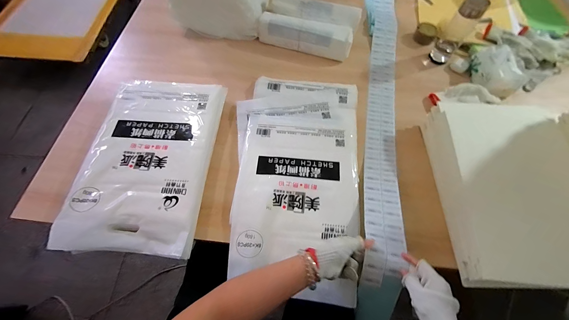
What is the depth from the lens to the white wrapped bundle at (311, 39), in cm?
77.3
